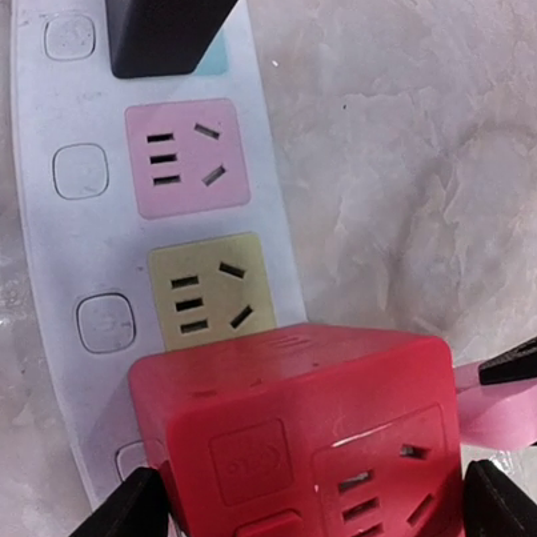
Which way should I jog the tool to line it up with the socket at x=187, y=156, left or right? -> left
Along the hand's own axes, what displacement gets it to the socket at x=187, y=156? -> left by 42 mm, then up by 48 mm, then forward by 98 mm
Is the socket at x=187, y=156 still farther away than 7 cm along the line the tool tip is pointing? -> yes
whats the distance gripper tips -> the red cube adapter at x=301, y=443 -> 29 mm
